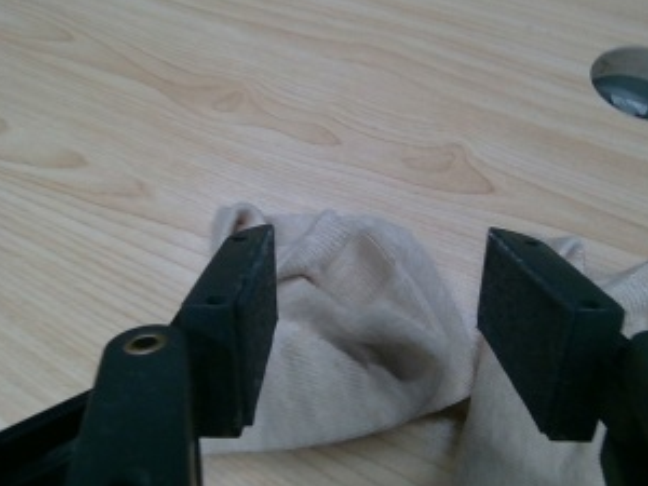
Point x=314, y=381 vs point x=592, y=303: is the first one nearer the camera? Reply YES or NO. NO.
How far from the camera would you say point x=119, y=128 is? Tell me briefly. 9 inches from the camera.
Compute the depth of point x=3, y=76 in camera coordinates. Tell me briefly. I'd estimate 10 inches.
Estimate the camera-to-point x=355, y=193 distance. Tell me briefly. Roughly 7 inches.
